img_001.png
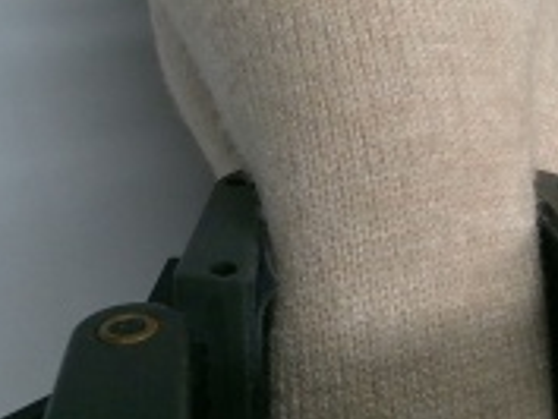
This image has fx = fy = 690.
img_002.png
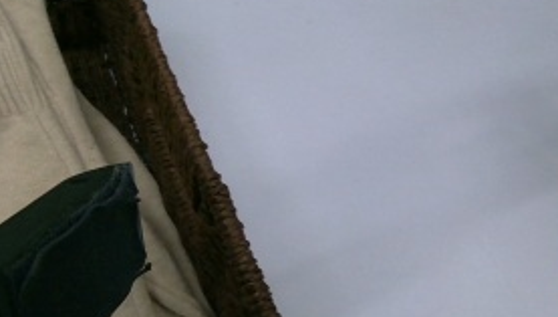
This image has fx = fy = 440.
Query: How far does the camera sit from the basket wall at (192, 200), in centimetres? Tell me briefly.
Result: The depth is 16.7 cm.
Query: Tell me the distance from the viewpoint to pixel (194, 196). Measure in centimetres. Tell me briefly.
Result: It's 16.4 cm away.
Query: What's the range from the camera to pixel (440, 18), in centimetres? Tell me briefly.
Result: It's about 43.7 cm away.
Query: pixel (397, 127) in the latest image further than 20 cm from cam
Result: yes
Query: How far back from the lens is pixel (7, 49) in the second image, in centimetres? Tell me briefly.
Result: 23.5 cm, roughly.
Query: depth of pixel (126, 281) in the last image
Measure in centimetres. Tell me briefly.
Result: 8.9 cm, roughly.
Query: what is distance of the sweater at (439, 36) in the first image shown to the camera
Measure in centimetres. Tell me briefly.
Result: That's 8.9 cm.
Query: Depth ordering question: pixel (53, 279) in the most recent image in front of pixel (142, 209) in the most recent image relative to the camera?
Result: yes
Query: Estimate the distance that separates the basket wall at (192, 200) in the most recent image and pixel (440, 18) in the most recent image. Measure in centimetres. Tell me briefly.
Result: Roughly 37.0 cm.
